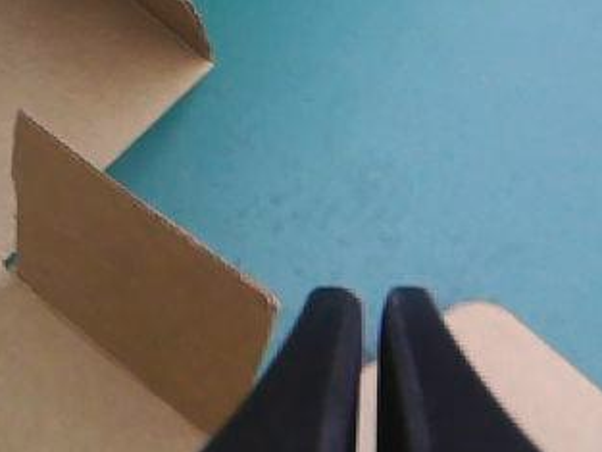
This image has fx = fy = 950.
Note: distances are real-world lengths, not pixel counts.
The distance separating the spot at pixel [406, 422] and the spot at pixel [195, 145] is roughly 0.266 m.
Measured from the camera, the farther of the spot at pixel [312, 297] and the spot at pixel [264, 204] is the spot at pixel [264, 204].
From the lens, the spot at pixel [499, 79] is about 0.374 m away.
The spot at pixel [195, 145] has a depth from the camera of 0.348 m.
